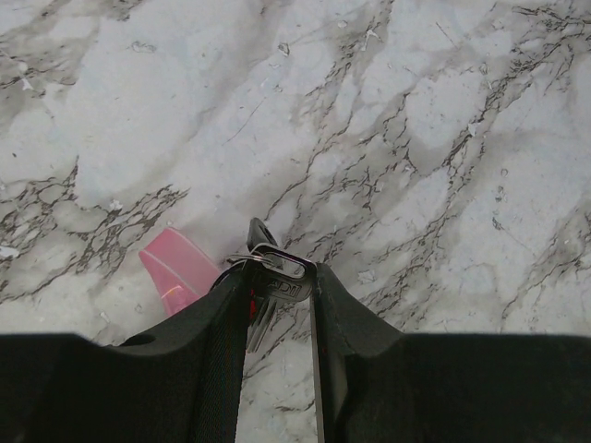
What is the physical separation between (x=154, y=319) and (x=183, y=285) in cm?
2.9

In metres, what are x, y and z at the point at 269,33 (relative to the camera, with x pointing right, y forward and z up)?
(-0.018, 0.213, 0.114)

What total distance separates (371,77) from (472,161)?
8.7 centimetres

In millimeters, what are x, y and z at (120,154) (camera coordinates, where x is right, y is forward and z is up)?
(-96, 193, 39)

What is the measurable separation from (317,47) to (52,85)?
14.8 cm

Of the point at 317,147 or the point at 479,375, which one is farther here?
the point at 317,147

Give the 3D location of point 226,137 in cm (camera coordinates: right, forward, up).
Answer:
(-4.1, 20.6, 5.1)

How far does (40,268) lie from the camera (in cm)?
18.3

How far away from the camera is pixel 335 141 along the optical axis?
219 mm

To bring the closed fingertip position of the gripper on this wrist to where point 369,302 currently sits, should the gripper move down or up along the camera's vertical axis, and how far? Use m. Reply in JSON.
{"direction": "down", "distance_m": 0.028}

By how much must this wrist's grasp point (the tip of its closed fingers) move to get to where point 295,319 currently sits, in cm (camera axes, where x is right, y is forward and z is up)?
(0.5, 6.1, -3.6)

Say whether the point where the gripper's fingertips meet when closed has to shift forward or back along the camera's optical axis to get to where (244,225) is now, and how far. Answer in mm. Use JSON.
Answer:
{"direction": "forward", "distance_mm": 57}

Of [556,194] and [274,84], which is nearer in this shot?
[274,84]

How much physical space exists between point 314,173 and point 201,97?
7.7 centimetres

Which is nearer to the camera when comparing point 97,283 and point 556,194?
point 97,283

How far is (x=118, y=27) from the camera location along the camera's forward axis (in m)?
0.20

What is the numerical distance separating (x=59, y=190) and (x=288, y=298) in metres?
0.14

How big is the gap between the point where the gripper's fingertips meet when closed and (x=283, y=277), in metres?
0.02

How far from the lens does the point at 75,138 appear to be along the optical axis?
18.9 cm

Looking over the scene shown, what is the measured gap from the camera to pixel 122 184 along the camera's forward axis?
0.19m

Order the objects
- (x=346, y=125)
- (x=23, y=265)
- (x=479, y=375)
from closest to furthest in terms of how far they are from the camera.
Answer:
(x=479, y=375) → (x=23, y=265) → (x=346, y=125)

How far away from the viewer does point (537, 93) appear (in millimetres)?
252

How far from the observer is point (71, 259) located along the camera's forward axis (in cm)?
18.6

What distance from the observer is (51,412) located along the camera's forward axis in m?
0.03

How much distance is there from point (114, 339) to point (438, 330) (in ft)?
0.62

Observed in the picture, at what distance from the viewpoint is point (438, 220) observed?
0.760 feet

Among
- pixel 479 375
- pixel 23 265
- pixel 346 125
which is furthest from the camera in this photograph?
pixel 346 125
